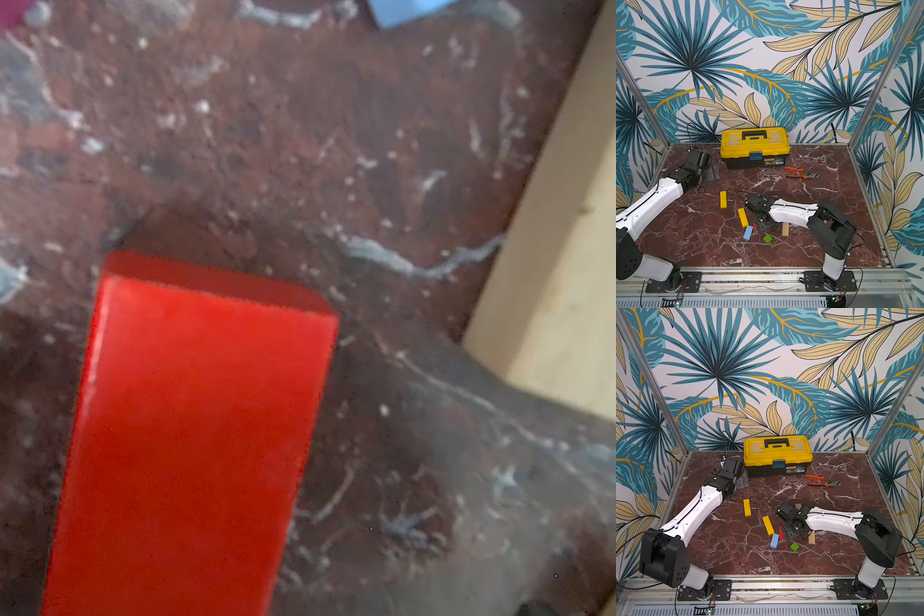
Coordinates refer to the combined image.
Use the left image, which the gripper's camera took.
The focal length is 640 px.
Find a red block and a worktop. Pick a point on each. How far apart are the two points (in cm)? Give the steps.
Red block: pixel (187, 492), depth ≈ 8.1 cm
Worktop: pixel (228, 127), depth ≈ 8.7 cm
Difference in the image plane ≈ 4.4 cm
Depth difference = 8.7 - 8.1 = 0.6 cm
Straight-line distance = √(difference in the image plane² + depth difference²) = √(4.4² + 0.6²) = 4.4 cm
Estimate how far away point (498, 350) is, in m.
0.088
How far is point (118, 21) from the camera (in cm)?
8.2
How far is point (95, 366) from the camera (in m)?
0.075
